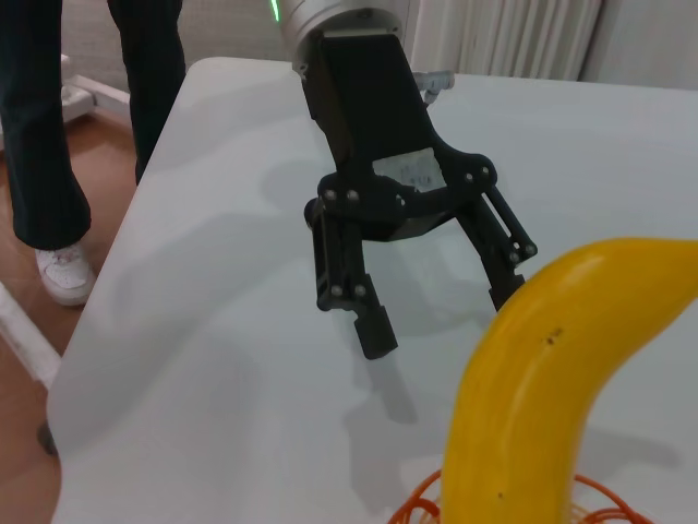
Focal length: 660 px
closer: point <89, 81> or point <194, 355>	point <194, 355>
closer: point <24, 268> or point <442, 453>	point <442, 453>
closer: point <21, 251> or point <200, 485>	point <200, 485>
